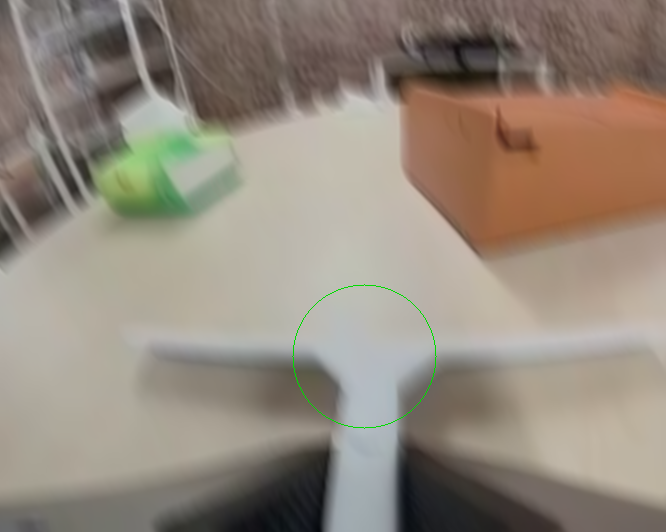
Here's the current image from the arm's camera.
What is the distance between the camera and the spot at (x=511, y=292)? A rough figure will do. 7 inches
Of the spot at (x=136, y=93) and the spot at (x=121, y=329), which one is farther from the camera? The spot at (x=136, y=93)
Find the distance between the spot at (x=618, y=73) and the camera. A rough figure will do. 84 inches
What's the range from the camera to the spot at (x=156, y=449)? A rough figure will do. 5 inches
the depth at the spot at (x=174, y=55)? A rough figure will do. 92 inches
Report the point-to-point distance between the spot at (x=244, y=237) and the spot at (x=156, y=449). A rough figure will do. 5 inches
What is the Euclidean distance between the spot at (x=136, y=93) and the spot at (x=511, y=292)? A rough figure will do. 133 inches
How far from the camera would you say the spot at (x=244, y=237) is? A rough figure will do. 8 inches
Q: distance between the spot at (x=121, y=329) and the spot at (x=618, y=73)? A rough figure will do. 152 inches
